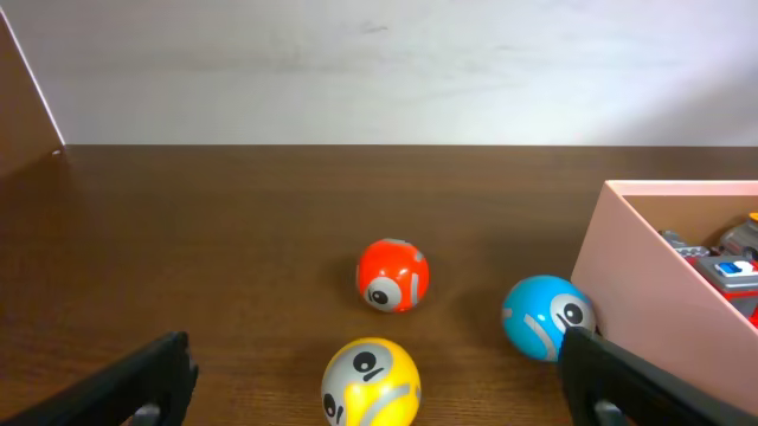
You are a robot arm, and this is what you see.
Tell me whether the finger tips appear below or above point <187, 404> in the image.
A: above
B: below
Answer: A
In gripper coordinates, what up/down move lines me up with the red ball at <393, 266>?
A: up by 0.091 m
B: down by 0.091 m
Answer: B
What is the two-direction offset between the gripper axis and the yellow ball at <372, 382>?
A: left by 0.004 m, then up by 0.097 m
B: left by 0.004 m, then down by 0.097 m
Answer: B
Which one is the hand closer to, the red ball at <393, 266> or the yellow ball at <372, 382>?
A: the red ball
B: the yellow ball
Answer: B
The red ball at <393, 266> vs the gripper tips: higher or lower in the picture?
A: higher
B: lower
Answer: A
